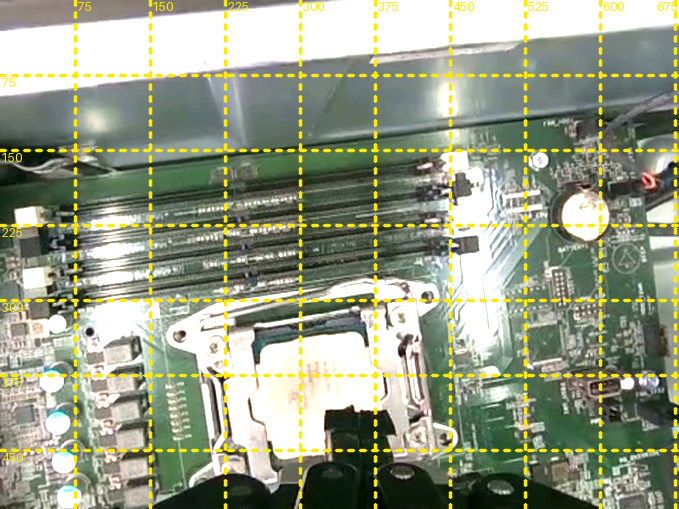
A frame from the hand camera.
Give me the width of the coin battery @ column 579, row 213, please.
Roughly 0.9 inches
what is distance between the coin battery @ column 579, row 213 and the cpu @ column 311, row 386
Roughly 4.9 inches
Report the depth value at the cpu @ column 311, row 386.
Roughly 8.1 inches
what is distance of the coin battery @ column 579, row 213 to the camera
Roughly 8.7 inches
